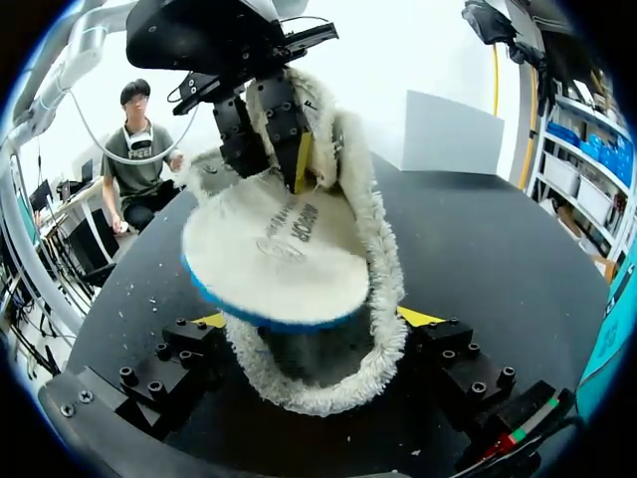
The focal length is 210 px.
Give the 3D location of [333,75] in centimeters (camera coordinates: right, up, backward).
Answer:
(7.6, 93.7, -95.7)

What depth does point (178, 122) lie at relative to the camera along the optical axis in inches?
41.40

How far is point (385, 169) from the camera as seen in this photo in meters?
0.331

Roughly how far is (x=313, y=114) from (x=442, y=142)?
315mm

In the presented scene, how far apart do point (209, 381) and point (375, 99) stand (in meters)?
0.470

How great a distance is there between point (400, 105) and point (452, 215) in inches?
7.91

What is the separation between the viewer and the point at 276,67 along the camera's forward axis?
0.098 meters

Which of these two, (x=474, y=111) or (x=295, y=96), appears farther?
(x=474, y=111)

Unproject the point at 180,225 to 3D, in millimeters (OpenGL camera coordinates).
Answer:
(-165, 14, -209)

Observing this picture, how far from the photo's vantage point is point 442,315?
111 mm

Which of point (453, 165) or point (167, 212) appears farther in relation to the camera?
point (453, 165)

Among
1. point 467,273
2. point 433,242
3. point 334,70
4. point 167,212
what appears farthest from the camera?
point 334,70

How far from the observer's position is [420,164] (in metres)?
0.327

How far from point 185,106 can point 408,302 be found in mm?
211

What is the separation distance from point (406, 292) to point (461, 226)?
0.120 meters

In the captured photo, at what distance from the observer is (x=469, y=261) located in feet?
0.482

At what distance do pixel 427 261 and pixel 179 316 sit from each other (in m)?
0.187

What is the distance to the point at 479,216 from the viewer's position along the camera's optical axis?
0.675 feet

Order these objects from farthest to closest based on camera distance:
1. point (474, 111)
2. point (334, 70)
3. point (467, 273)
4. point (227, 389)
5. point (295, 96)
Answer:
point (334, 70) > point (474, 111) > point (467, 273) > point (295, 96) > point (227, 389)

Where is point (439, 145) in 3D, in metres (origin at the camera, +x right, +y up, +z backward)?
(0.211, 0.163, -0.308)

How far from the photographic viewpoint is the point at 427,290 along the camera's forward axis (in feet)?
0.422

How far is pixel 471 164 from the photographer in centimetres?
33.8

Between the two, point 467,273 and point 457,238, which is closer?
point 467,273
